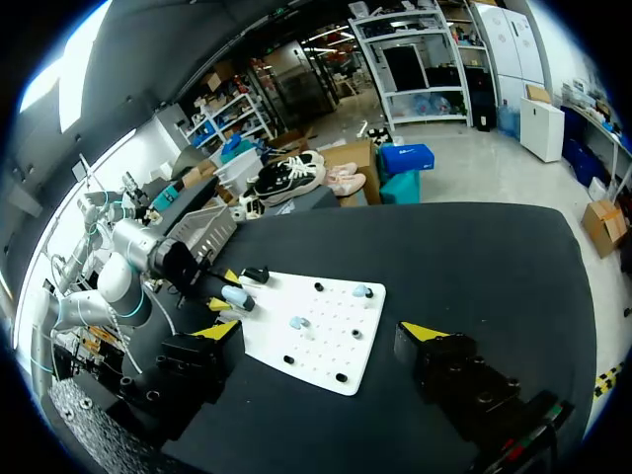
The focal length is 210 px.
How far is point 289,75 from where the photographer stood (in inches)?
130.56

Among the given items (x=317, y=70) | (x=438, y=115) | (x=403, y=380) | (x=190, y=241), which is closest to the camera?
(x=403, y=380)

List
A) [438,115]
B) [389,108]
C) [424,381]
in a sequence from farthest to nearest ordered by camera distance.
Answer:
[389,108] → [438,115] → [424,381]

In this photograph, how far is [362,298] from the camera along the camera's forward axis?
0.281m

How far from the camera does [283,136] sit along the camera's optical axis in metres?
2.604

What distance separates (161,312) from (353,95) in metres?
5.828

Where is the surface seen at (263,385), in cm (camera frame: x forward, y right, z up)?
(25.1, -8.5, -20.4)

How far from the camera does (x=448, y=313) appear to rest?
221mm

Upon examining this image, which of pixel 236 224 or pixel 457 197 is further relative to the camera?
pixel 457 197

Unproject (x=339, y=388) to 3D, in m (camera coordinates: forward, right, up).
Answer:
(0.210, 0.023, -0.170)

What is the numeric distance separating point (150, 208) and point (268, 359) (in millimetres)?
1771

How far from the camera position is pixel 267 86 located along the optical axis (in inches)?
102.02

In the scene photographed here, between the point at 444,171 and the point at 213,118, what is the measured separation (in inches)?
162.82

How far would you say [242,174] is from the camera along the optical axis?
167.7 cm

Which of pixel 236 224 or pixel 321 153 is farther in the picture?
pixel 321 153

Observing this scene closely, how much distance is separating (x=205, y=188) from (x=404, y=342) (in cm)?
161.4

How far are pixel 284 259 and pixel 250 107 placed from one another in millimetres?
3654

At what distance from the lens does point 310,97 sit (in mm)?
3761

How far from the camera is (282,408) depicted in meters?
0.218

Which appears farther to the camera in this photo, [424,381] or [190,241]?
[190,241]

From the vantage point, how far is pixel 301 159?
0.836 m

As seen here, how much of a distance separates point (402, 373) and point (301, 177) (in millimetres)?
734

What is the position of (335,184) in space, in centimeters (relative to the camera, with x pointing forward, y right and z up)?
(88.6, 6.5, 28.1)
